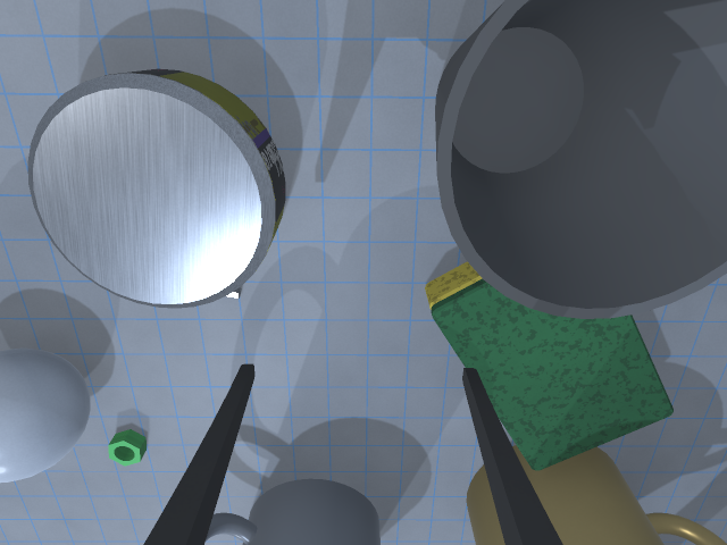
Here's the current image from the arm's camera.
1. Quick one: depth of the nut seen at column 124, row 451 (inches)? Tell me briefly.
It's about 10.1 inches away.
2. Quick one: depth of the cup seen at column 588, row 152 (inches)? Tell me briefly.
It's about 6.8 inches away.
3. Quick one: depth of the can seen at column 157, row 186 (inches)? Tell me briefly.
It's about 6.4 inches away.
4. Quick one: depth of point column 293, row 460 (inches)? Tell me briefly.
It's about 10.4 inches away.
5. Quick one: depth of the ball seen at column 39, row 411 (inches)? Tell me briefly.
It's about 7.7 inches away.
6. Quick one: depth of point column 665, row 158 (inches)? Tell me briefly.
It's about 5.5 inches away.
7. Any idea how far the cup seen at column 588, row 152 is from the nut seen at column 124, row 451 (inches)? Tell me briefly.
About 10.5 inches.
